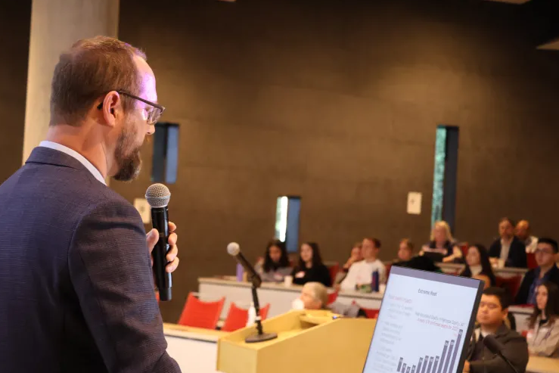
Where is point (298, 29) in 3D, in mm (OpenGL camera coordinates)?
(326, 2711, -11962)

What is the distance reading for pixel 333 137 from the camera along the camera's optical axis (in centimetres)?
1216

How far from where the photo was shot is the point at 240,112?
11.6 meters

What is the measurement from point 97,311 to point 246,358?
1.45 m

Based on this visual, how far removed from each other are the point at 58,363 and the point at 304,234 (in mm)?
10892

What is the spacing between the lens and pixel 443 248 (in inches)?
409

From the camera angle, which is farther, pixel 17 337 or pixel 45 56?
pixel 45 56

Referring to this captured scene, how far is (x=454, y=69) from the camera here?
13.0m

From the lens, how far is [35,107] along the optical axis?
6.17 meters

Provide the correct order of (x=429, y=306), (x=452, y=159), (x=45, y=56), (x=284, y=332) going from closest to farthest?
(x=429, y=306) → (x=284, y=332) → (x=45, y=56) → (x=452, y=159)

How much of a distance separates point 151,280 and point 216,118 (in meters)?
10.4

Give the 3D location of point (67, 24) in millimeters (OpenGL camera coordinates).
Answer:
(-1857, 1419, -6092)

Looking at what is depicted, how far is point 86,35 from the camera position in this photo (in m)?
6.09

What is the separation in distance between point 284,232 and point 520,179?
4.77 meters

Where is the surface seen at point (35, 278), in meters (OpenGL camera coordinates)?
(-0.38, -0.14, -1.08)

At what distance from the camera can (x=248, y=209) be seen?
11.6 metres

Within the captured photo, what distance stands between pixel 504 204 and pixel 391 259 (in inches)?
99.3

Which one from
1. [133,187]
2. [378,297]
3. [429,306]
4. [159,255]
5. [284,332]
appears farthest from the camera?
[133,187]

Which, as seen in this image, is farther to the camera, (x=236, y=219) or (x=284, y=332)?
(x=236, y=219)

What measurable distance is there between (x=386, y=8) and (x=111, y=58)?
11969 millimetres

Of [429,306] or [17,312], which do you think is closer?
[17,312]

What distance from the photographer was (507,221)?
10.6m

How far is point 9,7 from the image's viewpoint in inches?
413
